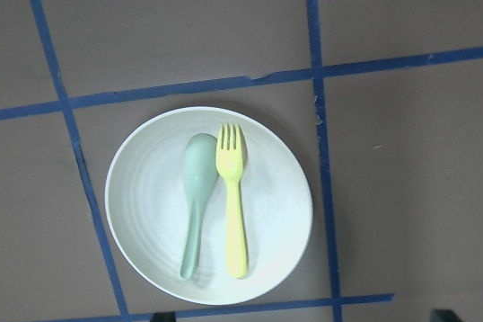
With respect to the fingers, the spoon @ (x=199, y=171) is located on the left.
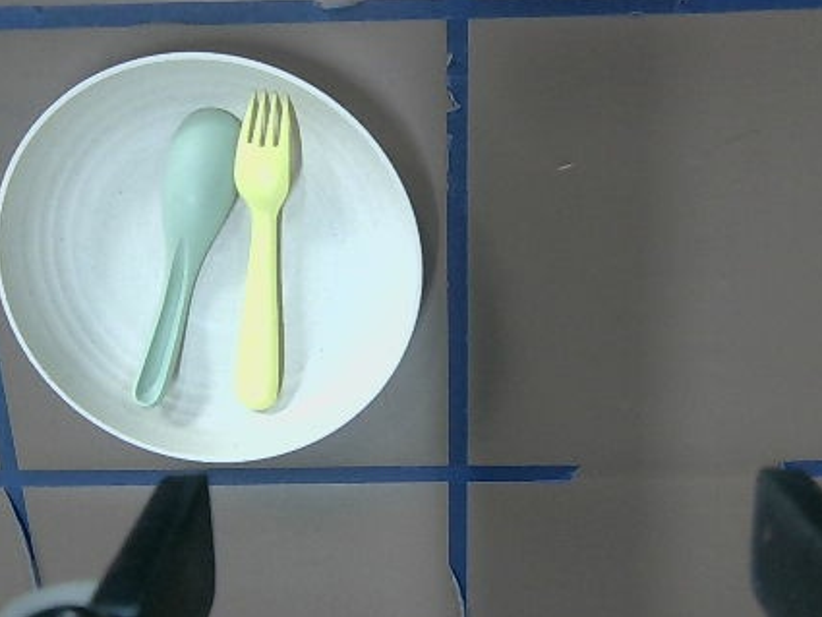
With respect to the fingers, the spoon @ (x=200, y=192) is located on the left.
